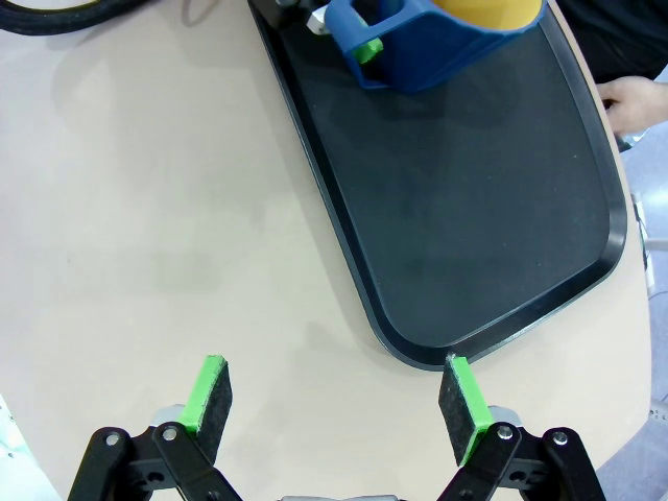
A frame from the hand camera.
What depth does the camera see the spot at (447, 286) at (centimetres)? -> around 25.2 centimetres
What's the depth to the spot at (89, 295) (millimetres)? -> around 215 millimetres
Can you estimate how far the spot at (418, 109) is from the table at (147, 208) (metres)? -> around 0.194 metres
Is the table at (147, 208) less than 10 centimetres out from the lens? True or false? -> false
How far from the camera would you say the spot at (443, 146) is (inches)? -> around 9.8 inches
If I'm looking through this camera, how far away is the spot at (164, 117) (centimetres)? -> around 21.9 centimetres
